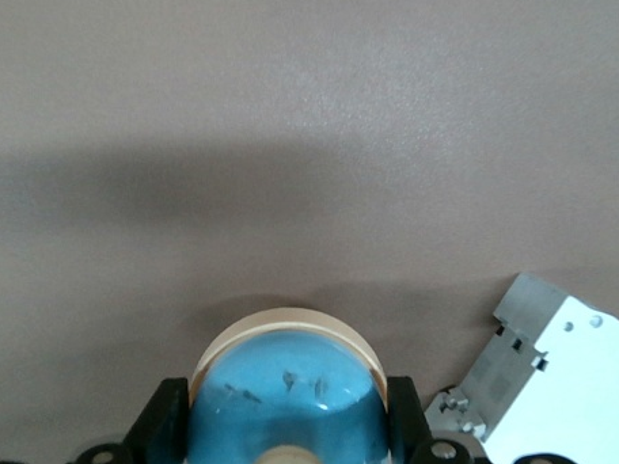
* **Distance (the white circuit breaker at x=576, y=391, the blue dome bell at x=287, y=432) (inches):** 3.9
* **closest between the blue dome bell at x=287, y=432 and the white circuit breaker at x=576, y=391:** blue dome bell
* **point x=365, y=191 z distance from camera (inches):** 7.6
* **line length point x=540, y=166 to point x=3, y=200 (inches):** 7.7
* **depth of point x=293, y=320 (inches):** 6.1
